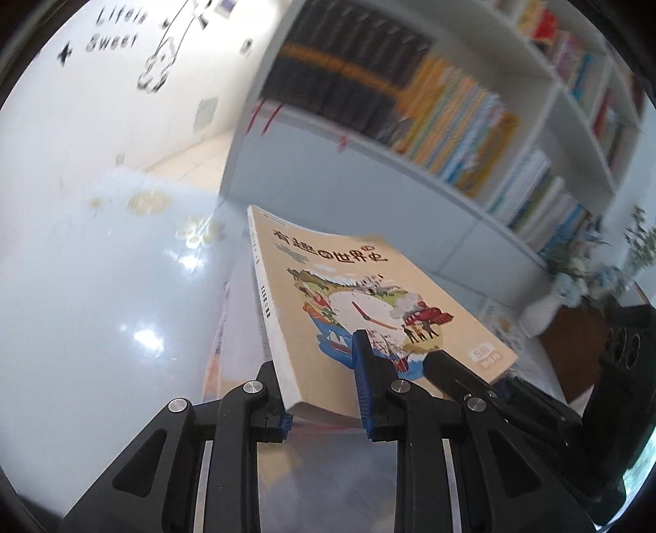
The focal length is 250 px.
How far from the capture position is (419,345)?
0.490 feet

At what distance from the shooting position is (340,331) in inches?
5.08

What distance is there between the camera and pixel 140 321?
190mm

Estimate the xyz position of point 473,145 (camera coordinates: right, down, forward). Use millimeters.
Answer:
(296, -255, 394)

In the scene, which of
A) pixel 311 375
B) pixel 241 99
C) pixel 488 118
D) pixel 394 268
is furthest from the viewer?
pixel 241 99

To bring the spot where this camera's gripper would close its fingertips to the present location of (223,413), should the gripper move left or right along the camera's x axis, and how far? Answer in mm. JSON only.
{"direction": "left", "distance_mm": 31}

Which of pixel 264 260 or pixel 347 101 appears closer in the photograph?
pixel 264 260

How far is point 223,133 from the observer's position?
2.975 metres

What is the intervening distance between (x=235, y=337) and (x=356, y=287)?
0.098 m

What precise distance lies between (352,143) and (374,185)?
8.6 cm

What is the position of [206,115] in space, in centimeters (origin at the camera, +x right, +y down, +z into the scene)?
(-134.8, -177.0, 220.0)

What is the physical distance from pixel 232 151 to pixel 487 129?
0.487m

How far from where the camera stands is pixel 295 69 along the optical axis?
292mm

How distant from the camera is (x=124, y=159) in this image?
3.990 ft

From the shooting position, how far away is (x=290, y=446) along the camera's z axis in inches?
6.46

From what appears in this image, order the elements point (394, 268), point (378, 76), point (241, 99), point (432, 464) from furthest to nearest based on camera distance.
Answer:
1. point (241, 99)
2. point (378, 76)
3. point (394, 268)
4. point (432, 464)

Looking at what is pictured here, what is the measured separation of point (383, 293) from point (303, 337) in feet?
0.307

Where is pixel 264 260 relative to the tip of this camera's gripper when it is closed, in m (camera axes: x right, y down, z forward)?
(-0.035, -0.042, 0.010)

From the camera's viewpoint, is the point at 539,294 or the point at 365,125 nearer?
the point at 365,125

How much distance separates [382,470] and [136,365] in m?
0.235

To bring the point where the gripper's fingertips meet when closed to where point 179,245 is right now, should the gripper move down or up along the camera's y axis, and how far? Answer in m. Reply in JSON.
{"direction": "up", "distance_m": 0.070}

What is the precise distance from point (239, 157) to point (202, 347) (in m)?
0.310

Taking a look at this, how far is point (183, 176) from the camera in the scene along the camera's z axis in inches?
70.46

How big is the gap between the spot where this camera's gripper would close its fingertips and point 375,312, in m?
0.048

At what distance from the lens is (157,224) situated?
0.296 metres

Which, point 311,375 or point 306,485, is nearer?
point 311,375

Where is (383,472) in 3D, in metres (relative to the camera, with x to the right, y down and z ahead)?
(0.053, 0.183, 0.171)
